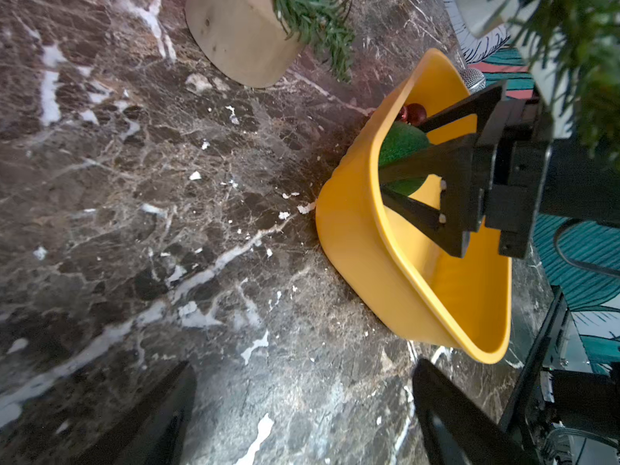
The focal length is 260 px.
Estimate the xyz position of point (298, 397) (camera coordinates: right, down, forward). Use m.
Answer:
(-0.007, 0.089, 0.152)

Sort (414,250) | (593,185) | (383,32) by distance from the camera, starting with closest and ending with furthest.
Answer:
1. (593,185)
2. (414,250)
3. (383,32)

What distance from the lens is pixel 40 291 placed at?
3.83 inches

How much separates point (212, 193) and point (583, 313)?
76.0cm

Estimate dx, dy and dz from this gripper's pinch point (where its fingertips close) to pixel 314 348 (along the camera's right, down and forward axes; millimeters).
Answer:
(5, 20, 70)

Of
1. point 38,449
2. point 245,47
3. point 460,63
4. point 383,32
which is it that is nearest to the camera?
point 38,449

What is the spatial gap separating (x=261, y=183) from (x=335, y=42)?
9.4 cm

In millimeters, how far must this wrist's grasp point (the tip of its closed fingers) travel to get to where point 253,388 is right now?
57

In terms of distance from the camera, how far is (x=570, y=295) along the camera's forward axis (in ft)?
1.85

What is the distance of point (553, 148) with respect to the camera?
12.5 centimetres

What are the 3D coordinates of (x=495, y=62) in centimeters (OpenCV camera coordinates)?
(41.3, -35.6, 58.4)

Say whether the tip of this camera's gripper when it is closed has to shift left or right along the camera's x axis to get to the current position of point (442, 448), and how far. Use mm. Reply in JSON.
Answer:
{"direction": "right", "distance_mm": 43}

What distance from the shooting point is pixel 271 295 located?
6.15 inches

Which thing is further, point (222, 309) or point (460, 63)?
point (460, 63)

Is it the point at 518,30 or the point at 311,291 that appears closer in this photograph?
the point at 518,30

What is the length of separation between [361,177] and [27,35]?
0.545 ft

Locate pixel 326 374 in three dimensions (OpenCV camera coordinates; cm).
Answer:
(1.0, 8.4, 16.7)

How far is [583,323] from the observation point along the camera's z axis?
55.8cm

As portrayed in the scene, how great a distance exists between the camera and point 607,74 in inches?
3.04

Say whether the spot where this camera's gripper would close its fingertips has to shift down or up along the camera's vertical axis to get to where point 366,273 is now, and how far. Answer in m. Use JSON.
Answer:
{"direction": "up", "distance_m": 0.025}

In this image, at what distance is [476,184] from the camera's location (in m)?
0.14

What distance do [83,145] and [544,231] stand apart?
0.76 meters

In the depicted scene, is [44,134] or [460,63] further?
[460,63]

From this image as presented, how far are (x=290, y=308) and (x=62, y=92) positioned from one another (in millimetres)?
153

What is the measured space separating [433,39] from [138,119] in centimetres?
52.9

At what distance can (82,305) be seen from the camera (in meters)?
0.10

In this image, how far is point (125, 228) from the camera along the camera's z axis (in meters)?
0.12
